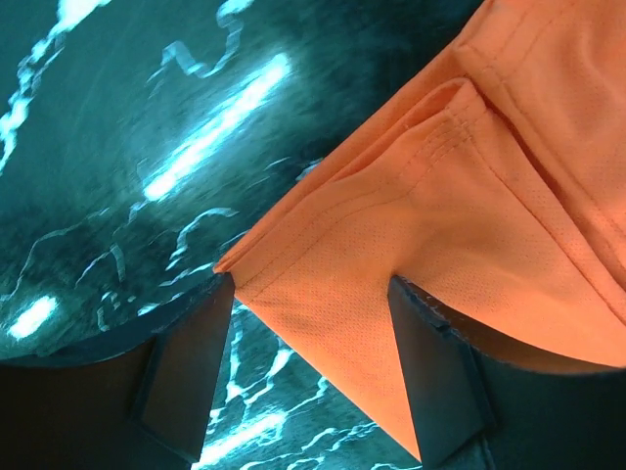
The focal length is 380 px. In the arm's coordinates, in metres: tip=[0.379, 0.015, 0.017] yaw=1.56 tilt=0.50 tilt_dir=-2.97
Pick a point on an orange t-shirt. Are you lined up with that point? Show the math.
Orange t-shirt: at (479, 190)
Going straight down, the gripper lands at: (309, 287)
Error right in the picture ~ 0.058 m
Error up in the picture ~ 0.042 m
Picture right, in the arm's axes = (cos(yaw), sin(yaw)) = (cos(1.56), sin(1.56)) = (0.011, 1.000)
Picture up, in the arm's axes = (-sin(yaw), cos(yaw)) = (-1.000, 0.011)
Move = error right * picture right + error up * picture up = 0.058 * (0.011, 1.000) + 0.042 * (-1.000, 0.011) = (-0.041, 0.058) m
Goal = tip + move = (0.379, 0.015) + (-0.041, 0.058) = (0.338, 0.073) m
Distance to move = sqrt((-0.041)**2 + 0.058**2) = 0.071 m
Lined up (within 0.02 m)? 0.071 >= 0.02, so no
